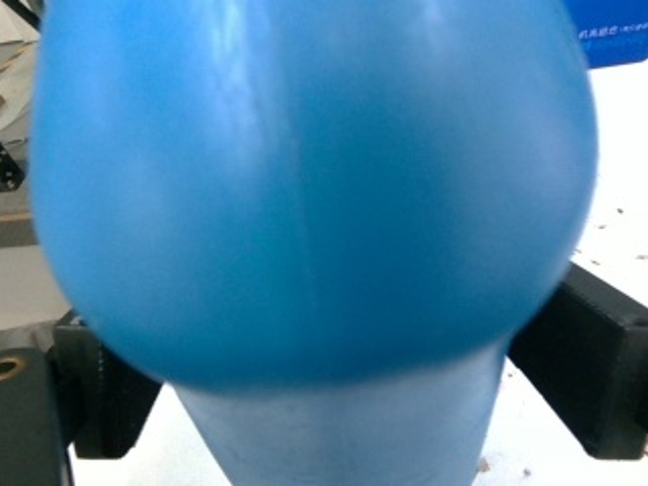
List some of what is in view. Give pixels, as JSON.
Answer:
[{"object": "bottle", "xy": [314, 203]}]

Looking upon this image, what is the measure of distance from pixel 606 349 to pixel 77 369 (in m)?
0.079

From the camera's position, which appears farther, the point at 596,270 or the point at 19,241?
the point at 19,241

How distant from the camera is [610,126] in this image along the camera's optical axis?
0.288m

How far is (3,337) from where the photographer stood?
376mm

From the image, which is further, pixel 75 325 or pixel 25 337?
pixel 25 337

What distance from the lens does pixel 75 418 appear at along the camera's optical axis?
65 mm

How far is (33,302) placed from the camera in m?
1.119

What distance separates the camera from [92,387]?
0.215 feet

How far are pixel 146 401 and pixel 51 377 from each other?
2.2 cm

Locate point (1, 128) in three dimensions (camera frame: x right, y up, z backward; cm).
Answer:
(-135.6, 48.1, -175.4)

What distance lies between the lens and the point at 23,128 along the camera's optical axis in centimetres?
172.8

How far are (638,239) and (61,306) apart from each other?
122.6cm

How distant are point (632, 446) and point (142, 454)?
0.168 meters

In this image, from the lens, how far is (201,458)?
170 mm

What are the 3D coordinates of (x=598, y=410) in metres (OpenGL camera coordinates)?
(0.041, -0.025, -0.069)

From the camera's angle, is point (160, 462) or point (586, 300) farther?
point (160, 462)

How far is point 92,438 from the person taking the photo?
0.068m
